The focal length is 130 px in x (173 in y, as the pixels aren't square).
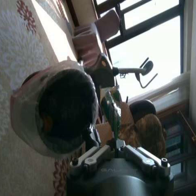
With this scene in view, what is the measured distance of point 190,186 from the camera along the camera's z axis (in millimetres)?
2465

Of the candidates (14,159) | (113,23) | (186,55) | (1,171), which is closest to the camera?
(1,171)

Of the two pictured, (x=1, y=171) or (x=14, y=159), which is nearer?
(x=1, y=171)

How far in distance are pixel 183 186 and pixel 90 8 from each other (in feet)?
10.67

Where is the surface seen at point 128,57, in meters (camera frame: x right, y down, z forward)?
(0.775, -0.756, 3.283)

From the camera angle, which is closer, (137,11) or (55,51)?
(55,51)

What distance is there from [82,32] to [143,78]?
1404 mm

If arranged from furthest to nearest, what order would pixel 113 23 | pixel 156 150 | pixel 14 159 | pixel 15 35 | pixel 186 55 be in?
pixel 186 55 → pixel 113 23 → pixel 156 150 → pixel 15 35 → pixel 14 159

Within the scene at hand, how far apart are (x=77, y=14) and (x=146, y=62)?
154.4 centimetres

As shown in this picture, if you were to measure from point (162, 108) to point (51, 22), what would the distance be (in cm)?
327.3

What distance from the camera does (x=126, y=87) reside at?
361.0cm

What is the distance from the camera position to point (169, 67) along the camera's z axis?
11.147 feet

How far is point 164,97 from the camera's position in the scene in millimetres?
3625

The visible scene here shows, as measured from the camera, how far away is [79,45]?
239.6 centimetres

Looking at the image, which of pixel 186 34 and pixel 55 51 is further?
pixel 186 34

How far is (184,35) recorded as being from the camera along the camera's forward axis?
3.00 meters

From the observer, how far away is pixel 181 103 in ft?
11.73

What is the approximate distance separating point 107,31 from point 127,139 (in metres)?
2.08

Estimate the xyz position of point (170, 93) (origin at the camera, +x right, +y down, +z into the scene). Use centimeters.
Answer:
(202.5, -10.0, 355.4)

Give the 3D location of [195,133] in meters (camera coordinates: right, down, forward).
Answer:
(2.684, 0.718, 3.418)

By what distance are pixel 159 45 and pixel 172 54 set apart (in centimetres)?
42.3

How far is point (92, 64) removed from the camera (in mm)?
2398

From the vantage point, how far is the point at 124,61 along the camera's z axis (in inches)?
130.81
